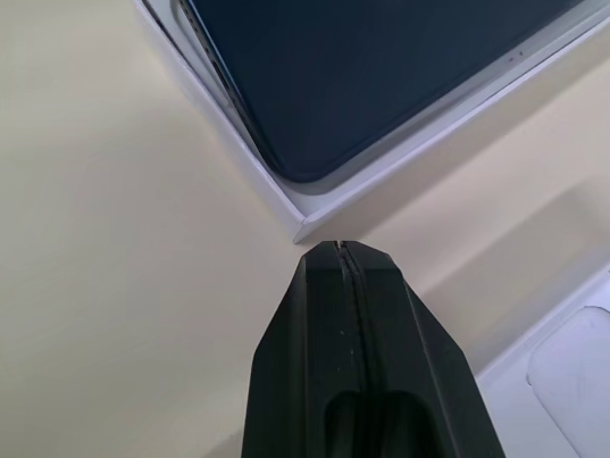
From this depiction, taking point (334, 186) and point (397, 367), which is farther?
point (334, 186)

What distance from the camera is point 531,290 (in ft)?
0.469

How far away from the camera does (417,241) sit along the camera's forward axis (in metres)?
0.143

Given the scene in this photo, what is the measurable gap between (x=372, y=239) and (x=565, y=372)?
68mm

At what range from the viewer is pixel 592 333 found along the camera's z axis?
5.38 inches

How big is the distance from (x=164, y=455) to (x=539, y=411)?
10.3 cm

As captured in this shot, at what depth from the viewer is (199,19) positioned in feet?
0.396

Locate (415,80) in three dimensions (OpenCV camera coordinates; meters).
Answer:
(0.036, -0.048, 0.145)

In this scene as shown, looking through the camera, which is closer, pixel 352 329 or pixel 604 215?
pixel 352 329

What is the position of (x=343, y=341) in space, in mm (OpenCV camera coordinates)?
(6, 16, 65)

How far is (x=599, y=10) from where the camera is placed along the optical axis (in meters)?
0.178

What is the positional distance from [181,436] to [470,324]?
8.9 cm

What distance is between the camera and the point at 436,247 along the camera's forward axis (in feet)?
0.471

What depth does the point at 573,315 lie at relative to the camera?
5.45 inches

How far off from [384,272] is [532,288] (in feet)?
0.292

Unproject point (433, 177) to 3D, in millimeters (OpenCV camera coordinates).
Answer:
(43, -17, 149)

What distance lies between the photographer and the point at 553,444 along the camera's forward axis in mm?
124

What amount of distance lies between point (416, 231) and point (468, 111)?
0.048m

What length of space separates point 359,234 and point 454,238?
33 millimetres

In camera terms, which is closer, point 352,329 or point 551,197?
point 352,329

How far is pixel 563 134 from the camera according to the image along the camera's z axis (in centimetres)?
16.3
